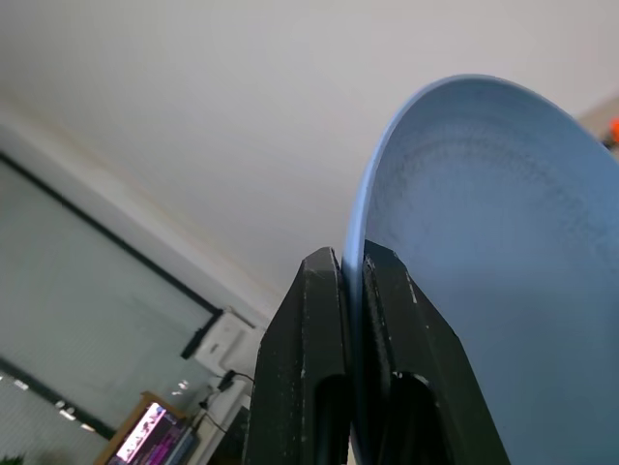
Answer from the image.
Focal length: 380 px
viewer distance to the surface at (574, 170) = 18 cm.
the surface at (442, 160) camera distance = 14 cm.
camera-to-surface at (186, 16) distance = 83 cm.
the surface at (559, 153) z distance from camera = 17 cm.
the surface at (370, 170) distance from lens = 9 cm.
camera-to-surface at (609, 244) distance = 18 cm.
